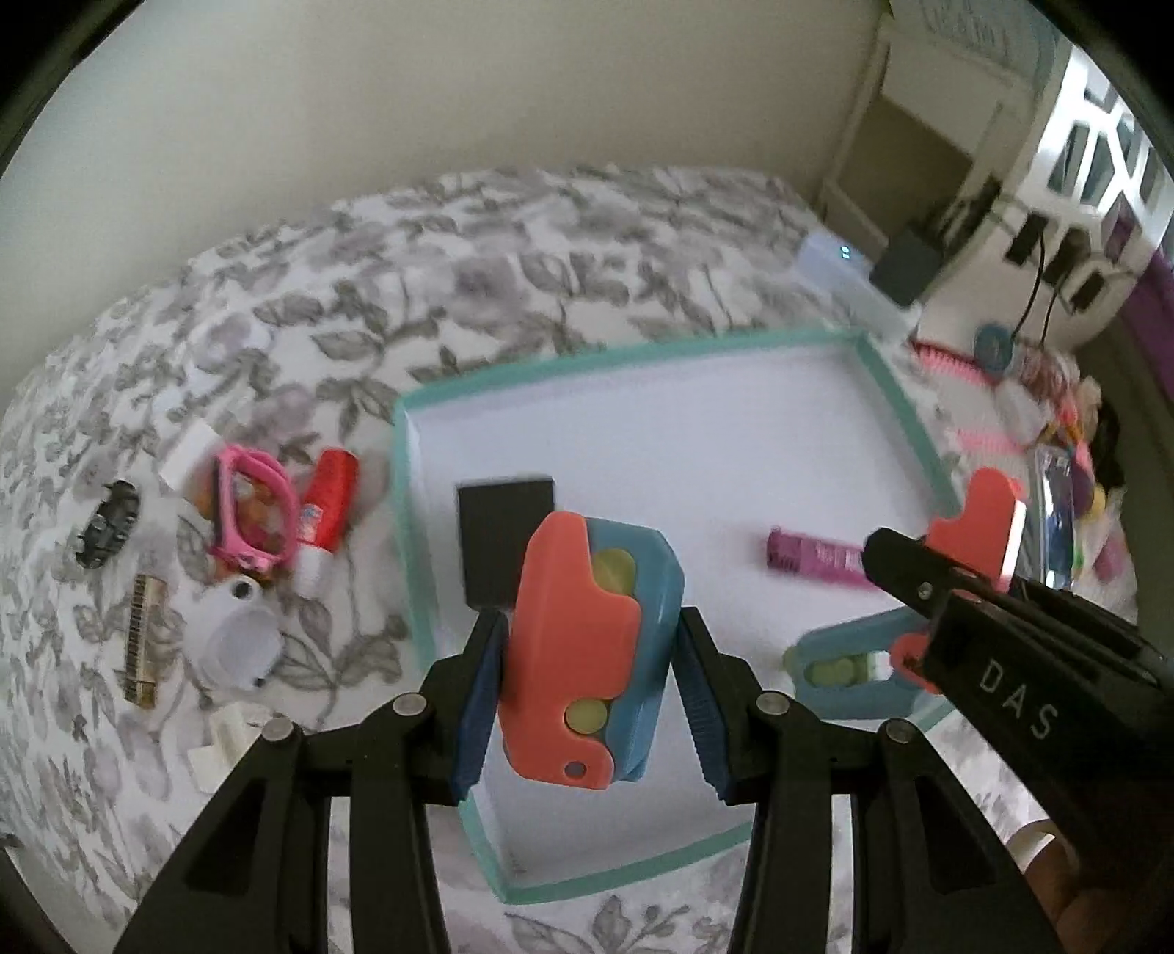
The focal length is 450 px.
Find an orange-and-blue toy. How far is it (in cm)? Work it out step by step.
Location: (588, 650)
Edges: (509, 637), (667, 669)
Span in the image = √((667 − 509)² + (669 − 637)²) = 161 px
Physical span ≈ 4.0 cm
Distance from the camera = focal length × physical span ÷ span in the image = 450 × 4.0 ÷ 161 = 11.2 cm
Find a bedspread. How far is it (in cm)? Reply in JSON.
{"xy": [291, 336], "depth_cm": 25.6}
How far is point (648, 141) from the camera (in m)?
0.377
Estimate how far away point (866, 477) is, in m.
0.233
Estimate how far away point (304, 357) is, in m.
0.248
